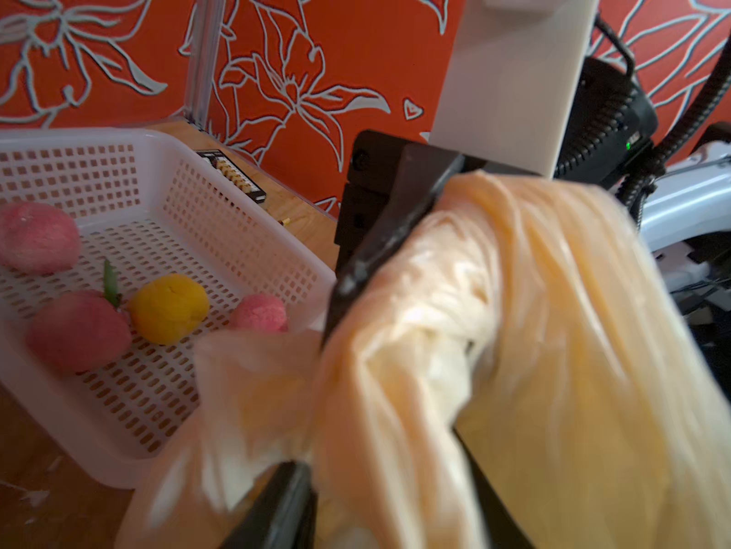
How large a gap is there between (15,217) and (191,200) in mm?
166

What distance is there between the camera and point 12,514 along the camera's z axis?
0.228 meters

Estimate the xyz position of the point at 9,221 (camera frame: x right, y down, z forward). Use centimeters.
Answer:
(-33.2, -4.6, 29.6)

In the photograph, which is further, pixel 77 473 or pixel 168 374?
pixel 168 374

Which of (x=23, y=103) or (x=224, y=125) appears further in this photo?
(x=224, y=125)

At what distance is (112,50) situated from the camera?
506mm

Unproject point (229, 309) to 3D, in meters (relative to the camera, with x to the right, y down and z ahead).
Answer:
(-0.176, 0.042, 0.405)

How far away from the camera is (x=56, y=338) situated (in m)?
0.257

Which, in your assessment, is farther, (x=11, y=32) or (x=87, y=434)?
(x=11, y=32)

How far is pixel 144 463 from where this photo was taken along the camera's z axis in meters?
0.196

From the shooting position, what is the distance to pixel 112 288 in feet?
0.948

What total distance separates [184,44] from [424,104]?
498mm

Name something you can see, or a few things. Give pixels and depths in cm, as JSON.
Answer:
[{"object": "white basket", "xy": [240, 205], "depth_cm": 40.7}, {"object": "yellow fruit", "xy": [168, 309], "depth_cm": 31.0}]

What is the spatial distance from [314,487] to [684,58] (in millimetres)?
730

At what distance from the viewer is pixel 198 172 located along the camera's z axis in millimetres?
418

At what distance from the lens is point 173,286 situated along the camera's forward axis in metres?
0.323

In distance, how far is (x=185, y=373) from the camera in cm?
33.0

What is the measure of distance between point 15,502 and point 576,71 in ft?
1.323
